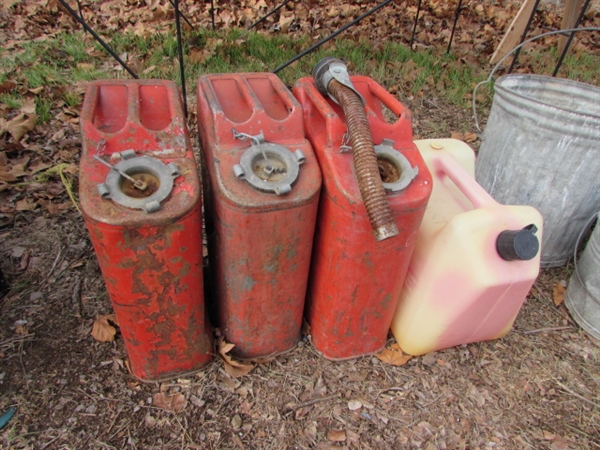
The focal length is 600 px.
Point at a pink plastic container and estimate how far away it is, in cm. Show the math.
Location: (465, 259)
Endpoints: (453, 345), (471, 149)
Apparent size = √((471 - 453)² + (345 - 149)²) = 197 px
Physical size ≈ 36.7 cm
Distance from the camera = focal length × physical size / apparent size = 600 × 36.7 / 197 = 111.8 cm
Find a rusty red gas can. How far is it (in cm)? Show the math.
Location: (145, 221)
Endpoints: (124, 80), (169, 377)
Apparent size = √((169 - 124)² + (377 - 80)²) = 300 px
Physical size ≈ 48.4 cm
Distance from the camera = focal length × physical size / apparent size = 600 × 48.4 / 300 = 96.8 cm
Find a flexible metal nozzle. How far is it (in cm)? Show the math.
Location: (361, 144)
Endpoints: (329, 58), (389, 236)
Apparent size = √((389 - 329)² + (236 - 58)²) = 188 px
Physical size ≈ 30.0 cm
Distance from the camera = focal length × physical size / apparent size = 600 × 30.0 / 188 = 95.7 cm
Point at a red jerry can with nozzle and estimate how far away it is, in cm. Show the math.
Location: (344, 213)
Endpoints: (359, 78), (359, 354)
Apparent size = 354 - 78 = 276 px
Physical size ≈ 49.0 cm
Distance from the camera = focal length × physical size / apparent size = 600 × 49.0 / 276 = 106.5 cm
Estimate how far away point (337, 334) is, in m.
1.177
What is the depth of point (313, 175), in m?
1.001
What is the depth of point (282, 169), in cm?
99.2
